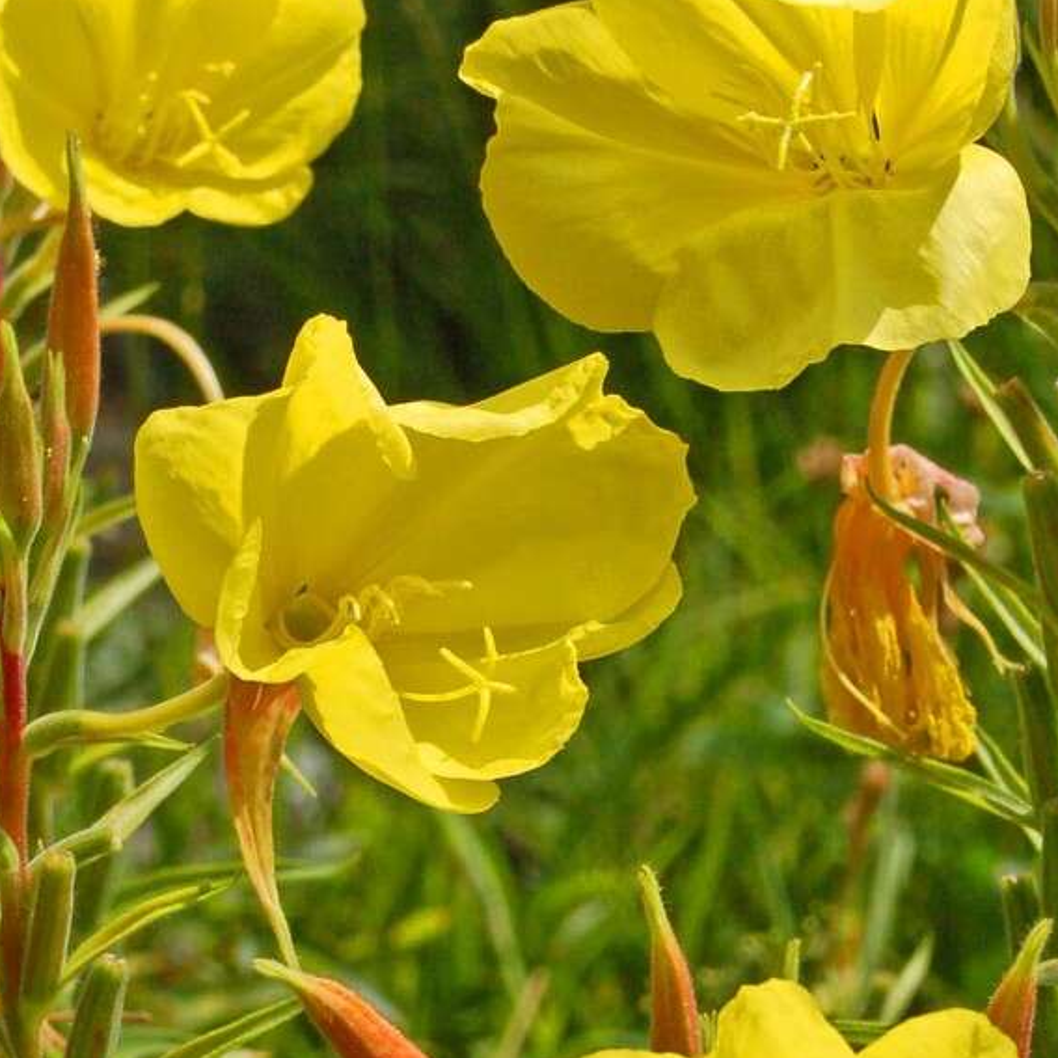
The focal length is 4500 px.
<question>Verify: width of the withered flower at (x=896, y=613) > 2.6 cm?
A: No
B: Yes</question>
<answer>A</answer>
<question>What is the maximum extent of the withered flower at (x=896, y=613)? A rough figure will do.</question>
<answer>3 cm</answer>
<question>Where along the depth axis is the flower petal at (x=850, y=274), counting from the camera?
A: 37 cm
B: 26 cm</question>
<answer>A</answer>
<question>What is the real-world size of the flower petal at (x=850, y=274) at its longest?
A: 3 cm
B: 2 cm</question>
<answer>A</answer>
<question>depth of the withered flower at (x=896, y=613)
A: 81 cm
B: 40 cm</question>
<answer>B</answer>
